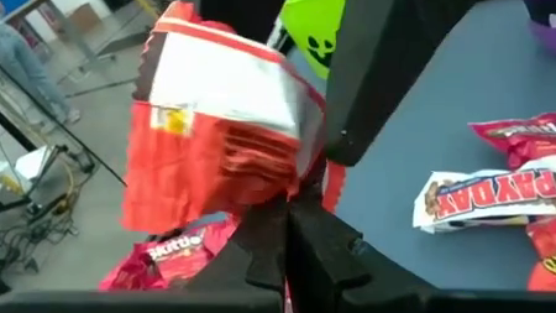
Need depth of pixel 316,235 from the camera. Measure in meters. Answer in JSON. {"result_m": 0.077}
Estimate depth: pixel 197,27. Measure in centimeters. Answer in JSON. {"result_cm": 8.8}
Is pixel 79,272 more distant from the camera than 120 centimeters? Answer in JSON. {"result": true}
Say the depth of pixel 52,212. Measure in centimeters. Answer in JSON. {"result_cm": 240.6}
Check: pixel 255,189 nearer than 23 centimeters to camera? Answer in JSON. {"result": true}
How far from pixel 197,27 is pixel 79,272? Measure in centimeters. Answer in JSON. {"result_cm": 209.8}
